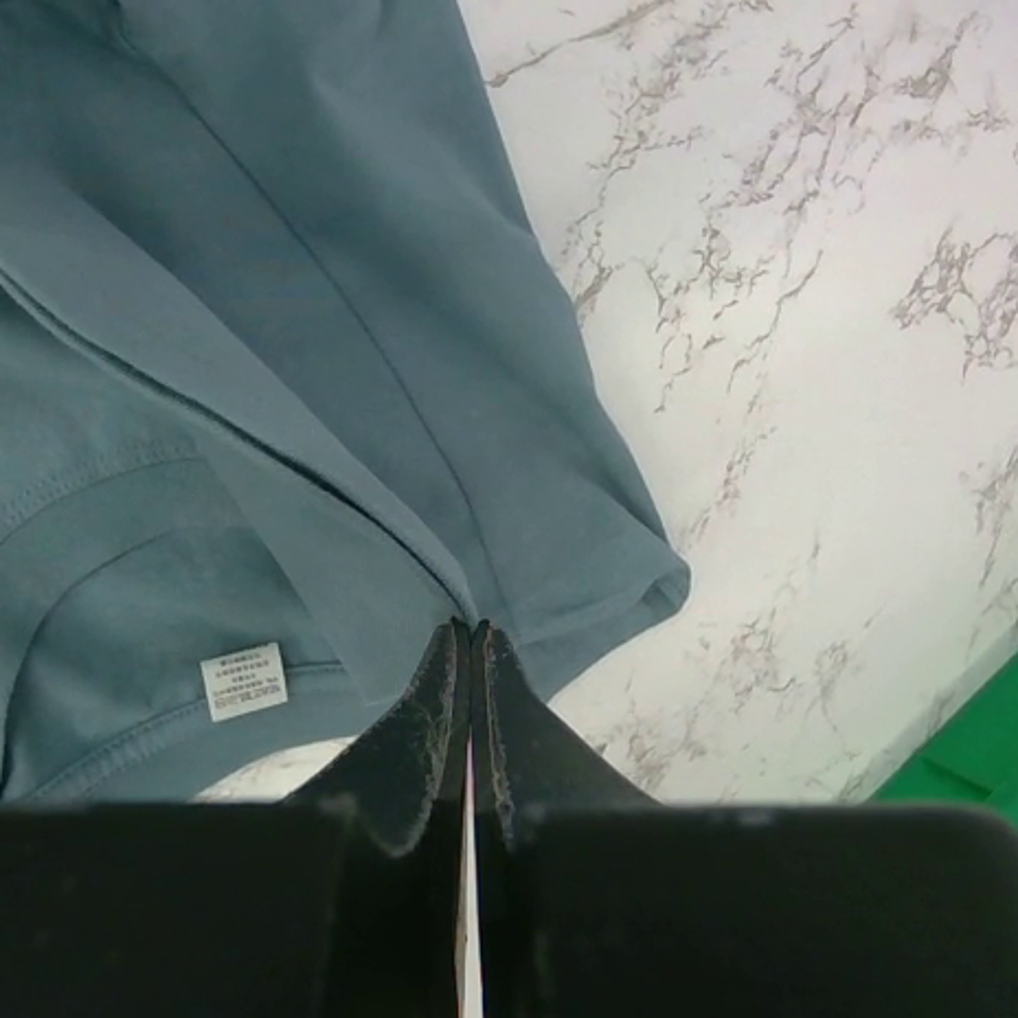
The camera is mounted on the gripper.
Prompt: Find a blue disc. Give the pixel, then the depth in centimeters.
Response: I can't answer that: there isn't a blue disc in the photo.

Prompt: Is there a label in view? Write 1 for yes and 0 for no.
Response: 1

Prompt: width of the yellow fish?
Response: I don't see a yellow fish.

